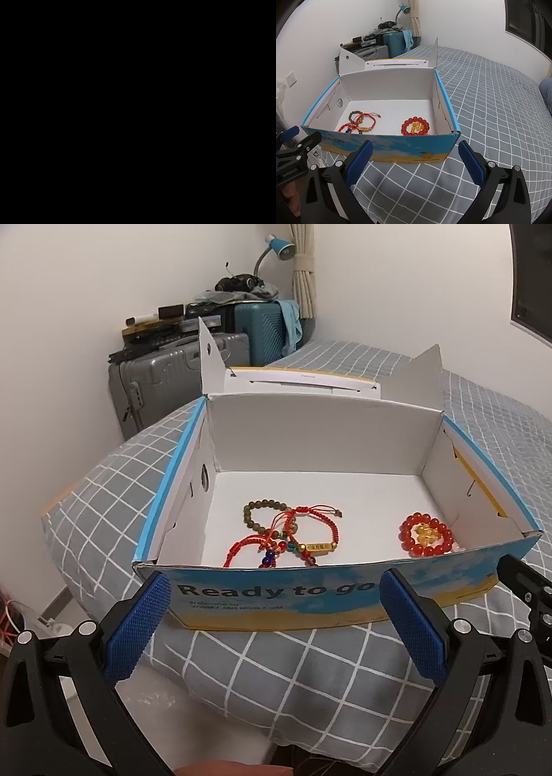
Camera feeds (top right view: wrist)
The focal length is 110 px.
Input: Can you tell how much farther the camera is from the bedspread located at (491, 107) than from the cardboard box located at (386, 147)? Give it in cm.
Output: The gap is 19.4 cm.
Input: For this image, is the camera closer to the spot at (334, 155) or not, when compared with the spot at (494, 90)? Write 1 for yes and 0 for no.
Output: 1
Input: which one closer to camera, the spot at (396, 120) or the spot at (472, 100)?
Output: The spot at (396, 120) is nearer.
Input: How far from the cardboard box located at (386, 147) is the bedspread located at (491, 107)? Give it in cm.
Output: It comes to 40.9 cm.
